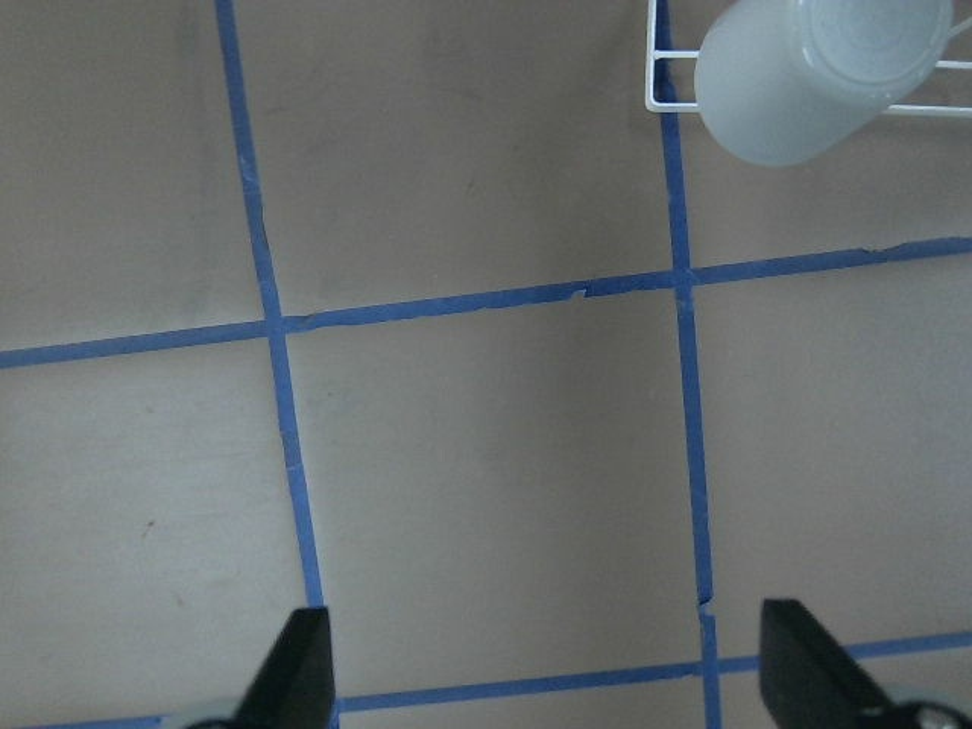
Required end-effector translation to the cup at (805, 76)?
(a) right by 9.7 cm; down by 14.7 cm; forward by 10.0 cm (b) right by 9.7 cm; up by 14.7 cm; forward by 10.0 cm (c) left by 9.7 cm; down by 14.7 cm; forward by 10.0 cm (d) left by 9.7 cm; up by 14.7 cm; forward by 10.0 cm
b
